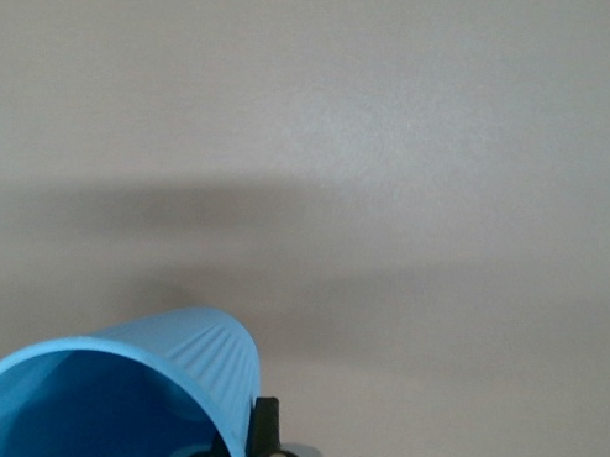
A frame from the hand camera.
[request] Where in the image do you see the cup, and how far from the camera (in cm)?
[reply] (x=95, y=426), 18 centimeters
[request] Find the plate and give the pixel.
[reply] I don't see any plate in this image.
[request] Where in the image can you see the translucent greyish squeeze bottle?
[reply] I don't see any translucent greyish squeeze bottle in this image.
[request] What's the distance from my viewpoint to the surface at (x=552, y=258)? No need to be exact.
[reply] 29 centimeters
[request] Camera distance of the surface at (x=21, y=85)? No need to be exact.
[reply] 27 centimeters
